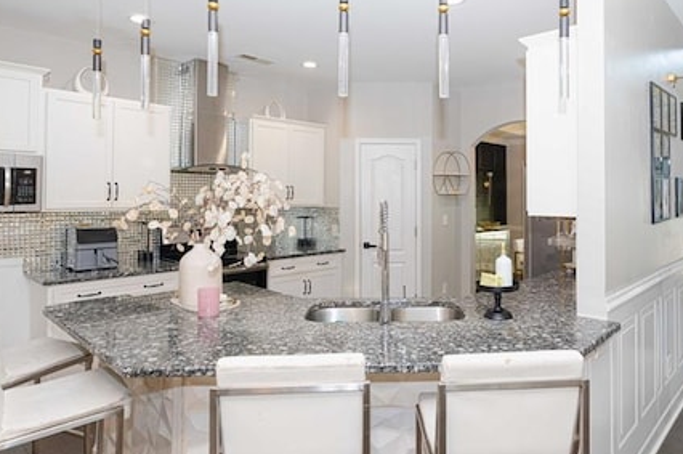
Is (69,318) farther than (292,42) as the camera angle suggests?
No

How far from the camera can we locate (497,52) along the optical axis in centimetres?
429

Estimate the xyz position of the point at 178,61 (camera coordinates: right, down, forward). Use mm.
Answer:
(-1533, -1592, 4878)

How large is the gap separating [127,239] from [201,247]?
2.34 metres

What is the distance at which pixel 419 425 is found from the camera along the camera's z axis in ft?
5.71

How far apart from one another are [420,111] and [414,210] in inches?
44.8

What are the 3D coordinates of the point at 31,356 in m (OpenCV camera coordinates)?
(-1.36, 0.57, 2.45)

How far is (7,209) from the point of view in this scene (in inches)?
145

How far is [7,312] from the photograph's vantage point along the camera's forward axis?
3.94 meters

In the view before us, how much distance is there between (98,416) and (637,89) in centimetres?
288

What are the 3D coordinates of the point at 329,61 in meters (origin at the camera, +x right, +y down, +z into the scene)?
(-0.10, -1.61, 4.79)

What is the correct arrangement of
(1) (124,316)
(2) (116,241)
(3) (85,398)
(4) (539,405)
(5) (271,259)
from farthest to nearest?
(5) (271,259) → (2) (116,241) → (1) (124,316) → (3) (85,398) → (4) (539,405)

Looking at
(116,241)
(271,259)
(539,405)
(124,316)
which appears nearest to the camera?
(539,405)

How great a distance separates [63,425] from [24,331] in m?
2.48

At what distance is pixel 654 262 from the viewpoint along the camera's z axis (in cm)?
280

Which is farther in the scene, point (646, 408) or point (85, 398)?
point (646, 408)

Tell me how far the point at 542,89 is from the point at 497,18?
1.41m

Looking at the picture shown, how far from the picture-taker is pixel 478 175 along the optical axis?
26.0 feet

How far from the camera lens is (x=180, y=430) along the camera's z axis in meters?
1.98

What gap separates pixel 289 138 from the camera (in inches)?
211

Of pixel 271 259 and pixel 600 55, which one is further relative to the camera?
pixel 271 259

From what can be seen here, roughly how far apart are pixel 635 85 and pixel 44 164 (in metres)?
3.94

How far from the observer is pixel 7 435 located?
1803mm
